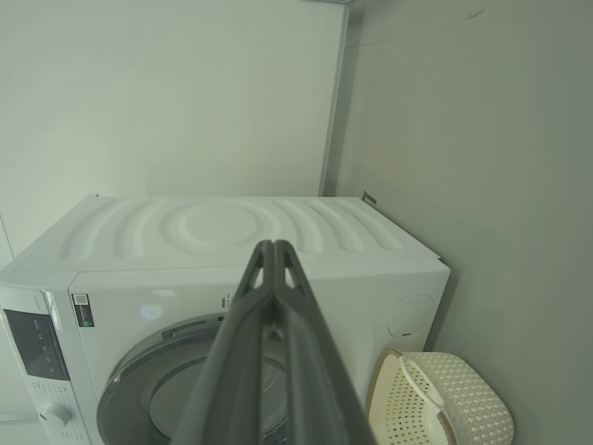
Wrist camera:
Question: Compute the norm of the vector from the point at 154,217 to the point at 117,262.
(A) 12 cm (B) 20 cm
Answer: (B)

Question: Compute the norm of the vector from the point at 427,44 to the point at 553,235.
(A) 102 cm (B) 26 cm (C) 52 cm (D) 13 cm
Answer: (C)

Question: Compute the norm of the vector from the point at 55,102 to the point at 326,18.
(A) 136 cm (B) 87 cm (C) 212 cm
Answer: (B)

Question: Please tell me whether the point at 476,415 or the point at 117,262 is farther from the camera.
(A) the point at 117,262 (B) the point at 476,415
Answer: (A)

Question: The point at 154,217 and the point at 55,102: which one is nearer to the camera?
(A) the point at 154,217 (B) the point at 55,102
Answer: (A)

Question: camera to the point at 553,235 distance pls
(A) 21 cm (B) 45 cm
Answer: (B)

